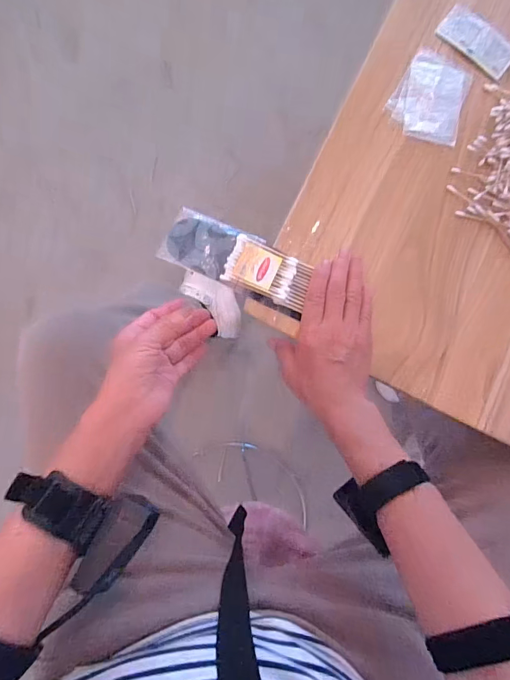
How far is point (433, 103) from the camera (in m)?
0.45
